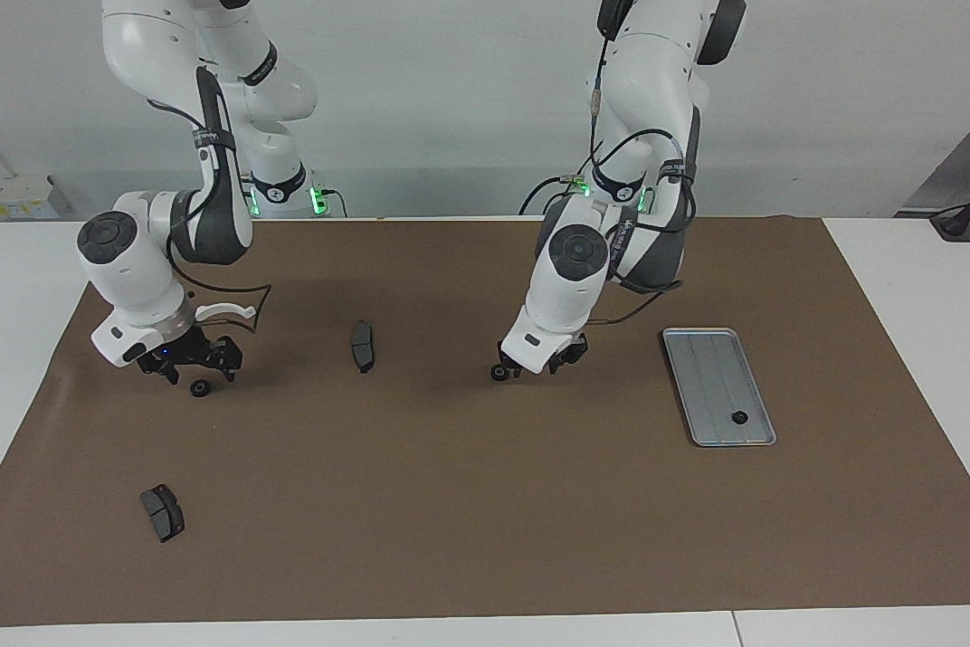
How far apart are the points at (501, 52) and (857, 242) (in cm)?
102.8
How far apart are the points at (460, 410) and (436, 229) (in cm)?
44.8
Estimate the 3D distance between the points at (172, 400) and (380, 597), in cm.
49.6
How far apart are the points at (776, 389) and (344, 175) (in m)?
1.48
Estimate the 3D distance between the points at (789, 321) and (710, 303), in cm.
15.4
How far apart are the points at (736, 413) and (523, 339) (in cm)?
47.0
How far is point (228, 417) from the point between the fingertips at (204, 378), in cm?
7.9
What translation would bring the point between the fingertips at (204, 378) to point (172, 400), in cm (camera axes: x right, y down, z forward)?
-7.2, 4.1, 3.7
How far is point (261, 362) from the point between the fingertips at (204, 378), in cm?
11.2
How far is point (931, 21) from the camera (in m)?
1.55
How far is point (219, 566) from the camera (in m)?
0.81
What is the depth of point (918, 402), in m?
1.00
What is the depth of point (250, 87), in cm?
106.7
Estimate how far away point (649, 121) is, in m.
0.73
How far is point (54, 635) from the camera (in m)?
0.76
